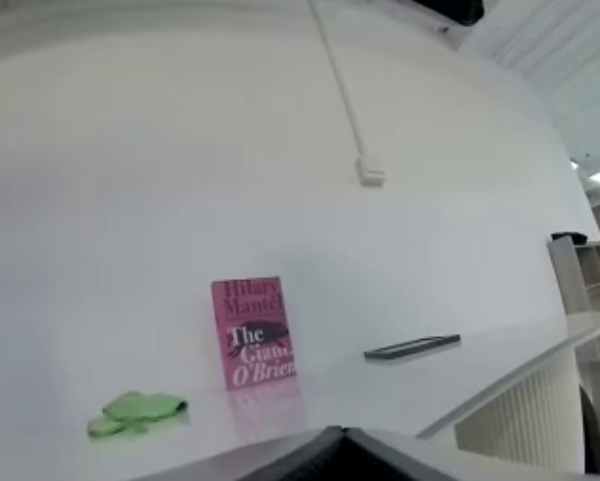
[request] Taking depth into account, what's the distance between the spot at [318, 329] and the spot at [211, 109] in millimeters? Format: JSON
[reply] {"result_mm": 737}
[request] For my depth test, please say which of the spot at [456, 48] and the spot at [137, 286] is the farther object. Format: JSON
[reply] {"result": "spot at [456, 48]"}
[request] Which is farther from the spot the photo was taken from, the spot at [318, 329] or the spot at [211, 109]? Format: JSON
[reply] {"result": "spot at [211, 109]"}
